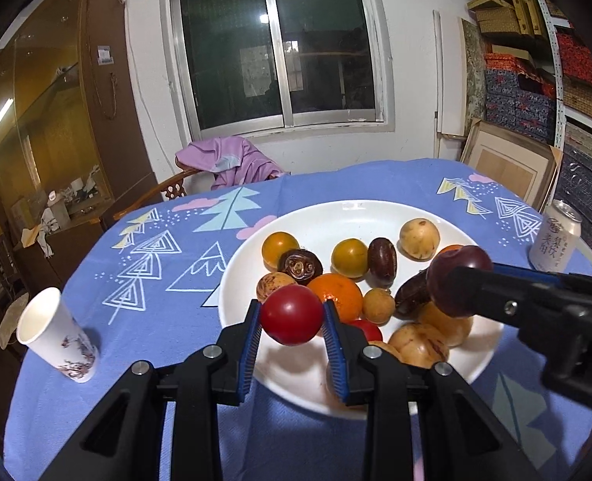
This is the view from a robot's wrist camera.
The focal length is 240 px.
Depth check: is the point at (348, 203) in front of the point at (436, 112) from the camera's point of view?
Yep
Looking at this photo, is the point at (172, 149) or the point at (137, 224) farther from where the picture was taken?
point at (172, 149)
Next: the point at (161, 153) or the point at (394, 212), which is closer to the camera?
point at (394, 212)
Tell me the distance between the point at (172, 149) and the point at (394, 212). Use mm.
1260
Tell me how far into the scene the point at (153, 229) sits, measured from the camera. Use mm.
377
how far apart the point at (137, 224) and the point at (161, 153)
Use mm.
962
